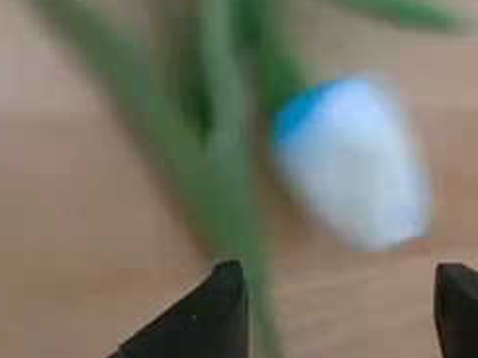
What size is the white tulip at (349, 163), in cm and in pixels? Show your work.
Real size ≈ 4.5 cm
Endpoints: (321, 87), (381, 249)
Size in the image = √((381 - 321)² + (249 - 87)²) = 173 px
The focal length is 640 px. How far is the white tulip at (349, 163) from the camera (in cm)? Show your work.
Depth = focal length · real size / size in the image = 640 · 4.5 / 173 = 16.6 cm
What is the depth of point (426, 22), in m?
0.203
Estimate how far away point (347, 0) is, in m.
0.190
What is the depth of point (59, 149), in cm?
15.8
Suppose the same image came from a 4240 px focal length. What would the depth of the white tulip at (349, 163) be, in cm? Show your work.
Depth = focal length · real size / size in the image = 4240 · 4.5 / 173 = 110.3 cm
